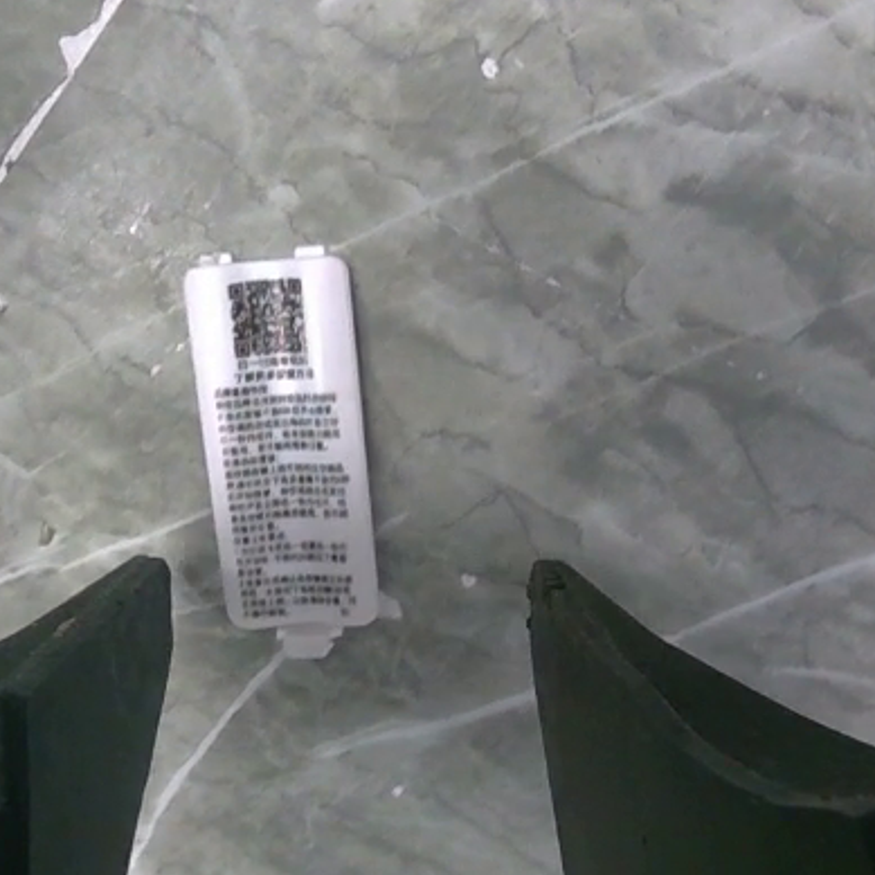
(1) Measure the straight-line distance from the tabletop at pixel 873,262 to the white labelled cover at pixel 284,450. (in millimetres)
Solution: 87
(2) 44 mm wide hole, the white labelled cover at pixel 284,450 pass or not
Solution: yep
